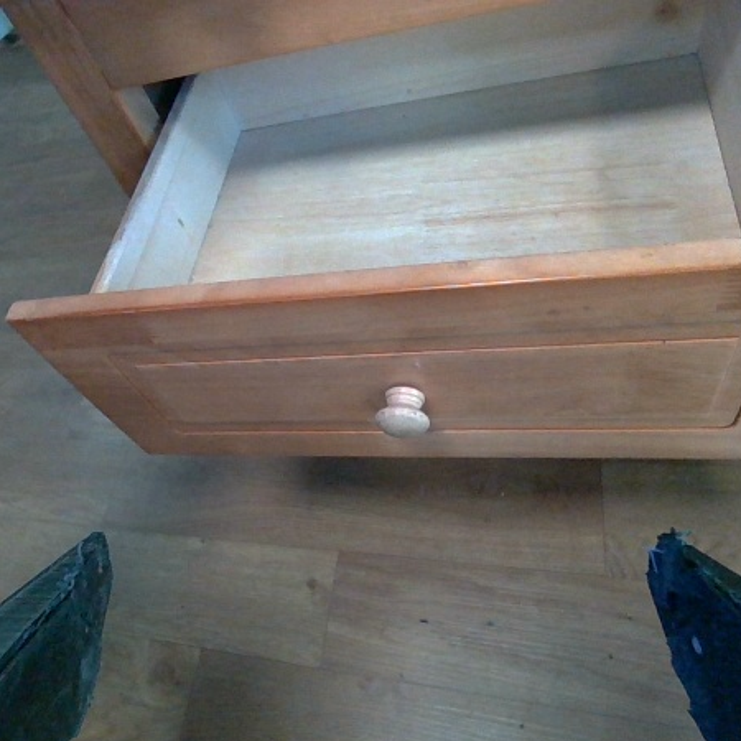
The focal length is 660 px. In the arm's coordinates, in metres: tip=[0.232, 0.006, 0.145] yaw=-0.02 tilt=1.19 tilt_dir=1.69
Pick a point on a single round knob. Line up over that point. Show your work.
Single round knob: at (404, 414)
Going straight down, the gripper lands: below the picture
Error right in the picture ≈ -0.017 m
Error up in the picture ≈ 0.137 m
Picture right, in the arm's axes = (cos(yaw), sin(yaw)) = (cos(-0.02), sin(-0.02)) = (1.000, -0.020)
Picture up, in the arm's axes = (-sin(yaw), cos(yaw)) = (0.020, 1.000)
Move = error right * picture right + error up * picture up = -0.017 * (1.000, -0.020) + 0.137 * (0.020, 1.000) = (-0.014, 0.137) m
Target = tip + move = (0.232, 0.006) + (-0.014, 0.137) = (0.218, 0.143) m
Distance to move = sqrt((-0.014)^2 + 0.137^2) = 0.138 m
Already lined up (within 0.02 m)? 0.138 >= 0.02, so no
